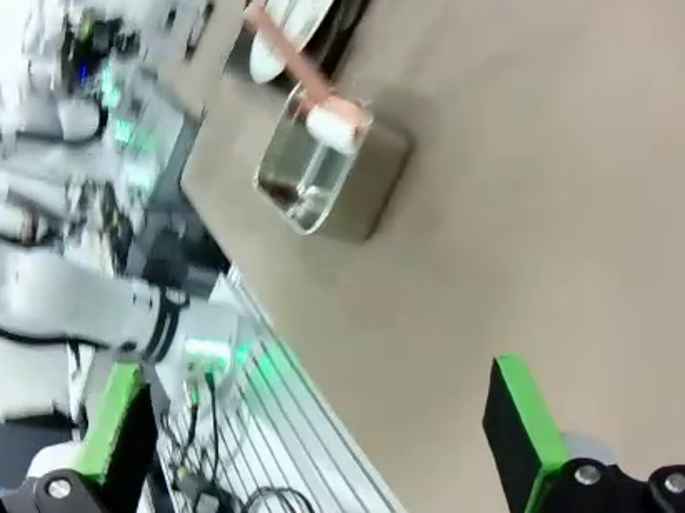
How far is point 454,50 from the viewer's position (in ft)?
1.644

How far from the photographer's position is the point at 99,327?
2.982 ft

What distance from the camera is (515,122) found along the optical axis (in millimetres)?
418

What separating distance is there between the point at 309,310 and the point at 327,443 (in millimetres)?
254

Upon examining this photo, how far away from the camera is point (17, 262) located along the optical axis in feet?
2.799

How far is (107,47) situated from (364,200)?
0.763 metres

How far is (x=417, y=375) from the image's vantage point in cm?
43.1

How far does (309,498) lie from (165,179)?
1566 millimetres

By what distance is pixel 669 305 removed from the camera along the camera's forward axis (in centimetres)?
28.4

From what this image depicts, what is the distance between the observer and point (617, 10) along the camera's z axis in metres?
0.357

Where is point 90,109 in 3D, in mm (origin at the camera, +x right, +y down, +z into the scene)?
(-506, -291, 1119)

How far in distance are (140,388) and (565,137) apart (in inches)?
13.04

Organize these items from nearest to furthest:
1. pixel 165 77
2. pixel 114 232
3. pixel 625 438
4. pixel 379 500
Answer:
pixel 625 438
pixel 379 500
pixel 114 232
pixel 165 77

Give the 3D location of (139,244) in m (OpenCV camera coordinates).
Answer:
(-0.738, -0.040, 2.118)

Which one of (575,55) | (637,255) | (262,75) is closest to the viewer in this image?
(637,255)

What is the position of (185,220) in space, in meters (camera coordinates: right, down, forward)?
(-0.573, -0.128, 2.164)

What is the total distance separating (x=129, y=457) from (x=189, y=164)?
1016 millimetres

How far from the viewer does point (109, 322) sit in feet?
3.001

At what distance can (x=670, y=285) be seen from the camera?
286 mm

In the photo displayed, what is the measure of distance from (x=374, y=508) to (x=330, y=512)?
81 millimetres

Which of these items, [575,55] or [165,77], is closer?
[575,55]

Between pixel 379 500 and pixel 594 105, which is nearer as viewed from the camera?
pixel 594 105

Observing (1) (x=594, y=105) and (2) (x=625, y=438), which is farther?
(1) (x=594, y=105)
